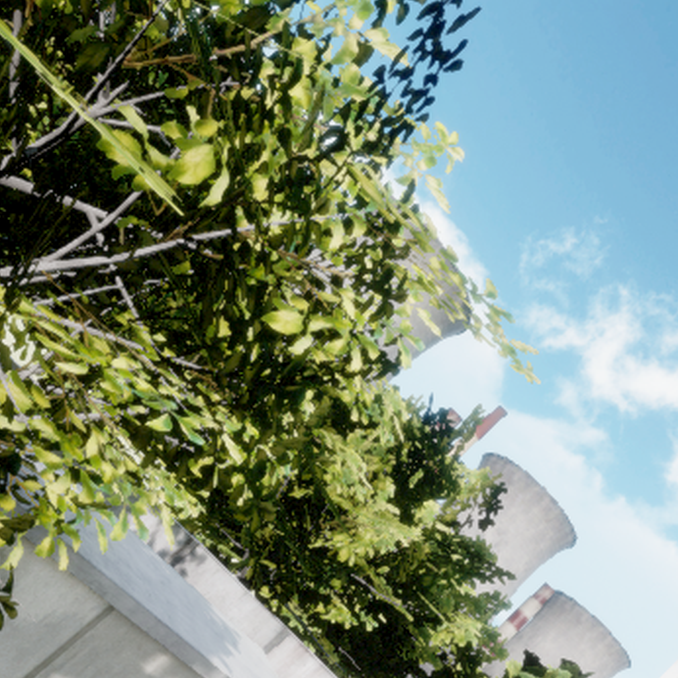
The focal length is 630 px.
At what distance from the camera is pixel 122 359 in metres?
3.44

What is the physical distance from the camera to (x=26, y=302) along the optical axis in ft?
10.5

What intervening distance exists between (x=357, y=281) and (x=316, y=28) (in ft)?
4.05

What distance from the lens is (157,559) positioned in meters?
8.07

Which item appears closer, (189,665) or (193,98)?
(189,665)

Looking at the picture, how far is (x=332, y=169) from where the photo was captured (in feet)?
14.0

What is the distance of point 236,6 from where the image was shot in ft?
11.4

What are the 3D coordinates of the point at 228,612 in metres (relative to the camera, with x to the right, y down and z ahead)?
(-1.99, 4.97, 10.81)

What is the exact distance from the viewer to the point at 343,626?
497 inches

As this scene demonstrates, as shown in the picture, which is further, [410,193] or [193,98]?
[193,98]

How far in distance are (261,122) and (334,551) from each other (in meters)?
10.7

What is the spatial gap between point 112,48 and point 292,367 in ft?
7.38

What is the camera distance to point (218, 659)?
672 cm

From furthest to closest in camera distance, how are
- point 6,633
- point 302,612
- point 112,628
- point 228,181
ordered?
point 302,612 → point 112,628 → point 6,633 → point 228,181

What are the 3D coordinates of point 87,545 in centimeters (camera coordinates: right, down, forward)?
(-241, 203, 597)

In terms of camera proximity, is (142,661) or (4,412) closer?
(4,412)

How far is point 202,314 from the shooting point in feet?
11.1

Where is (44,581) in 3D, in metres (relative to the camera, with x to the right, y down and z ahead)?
(-2.66, 2.22, 5.59)

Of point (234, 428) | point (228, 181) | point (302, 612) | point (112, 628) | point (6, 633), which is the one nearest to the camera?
point (228, 181)

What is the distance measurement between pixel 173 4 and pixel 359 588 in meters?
11.1

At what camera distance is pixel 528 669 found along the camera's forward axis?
18.2m

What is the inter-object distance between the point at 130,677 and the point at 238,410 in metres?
4.33

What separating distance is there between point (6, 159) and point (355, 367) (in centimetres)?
267
